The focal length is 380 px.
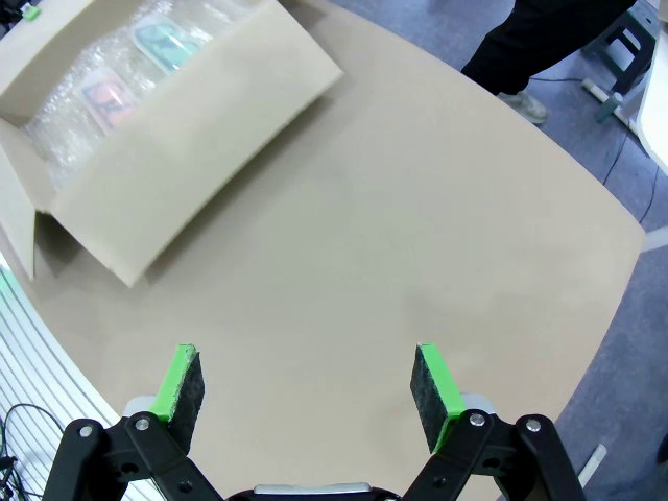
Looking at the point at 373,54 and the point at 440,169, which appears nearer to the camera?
the point at 440,169

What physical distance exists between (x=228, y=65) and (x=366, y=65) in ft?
0.641

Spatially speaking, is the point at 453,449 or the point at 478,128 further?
the point at 478,128

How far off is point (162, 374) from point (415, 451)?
0.940ft

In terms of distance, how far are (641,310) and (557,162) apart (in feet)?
4.501

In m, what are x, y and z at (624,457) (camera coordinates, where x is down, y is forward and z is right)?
(0.873, 1.115, 1.264)

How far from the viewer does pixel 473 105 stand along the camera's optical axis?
42.8 cm

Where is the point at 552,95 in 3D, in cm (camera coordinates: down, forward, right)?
(-75.1, 143.6, 101.3)

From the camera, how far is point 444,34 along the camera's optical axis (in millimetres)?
1484

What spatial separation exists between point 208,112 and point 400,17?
1595 millimetres

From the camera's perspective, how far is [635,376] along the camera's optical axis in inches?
46.51

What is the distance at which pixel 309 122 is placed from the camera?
16.76 inches

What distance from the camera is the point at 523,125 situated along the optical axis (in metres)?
0.422

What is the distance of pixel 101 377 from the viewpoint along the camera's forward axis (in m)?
0.377

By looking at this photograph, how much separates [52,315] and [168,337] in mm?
186

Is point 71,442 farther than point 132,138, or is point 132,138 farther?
point 132,138

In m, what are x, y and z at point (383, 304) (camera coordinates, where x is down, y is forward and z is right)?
(0.048, 0.385, 0.051)

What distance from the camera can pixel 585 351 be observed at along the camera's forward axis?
0.369 metres

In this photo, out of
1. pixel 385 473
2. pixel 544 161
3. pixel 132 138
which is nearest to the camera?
pixel 132 138

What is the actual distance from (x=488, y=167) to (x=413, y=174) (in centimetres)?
9.4

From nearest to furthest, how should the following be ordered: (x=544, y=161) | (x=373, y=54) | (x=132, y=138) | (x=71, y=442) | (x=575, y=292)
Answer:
1. (x=71, y=442)
2. (x=132, y=138)
3. (x=575, y=292)
4. (x=544, y=161)
5. (x=373, y=54)

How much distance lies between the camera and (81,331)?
15.27 inches

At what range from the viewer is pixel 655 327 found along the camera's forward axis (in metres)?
1.216
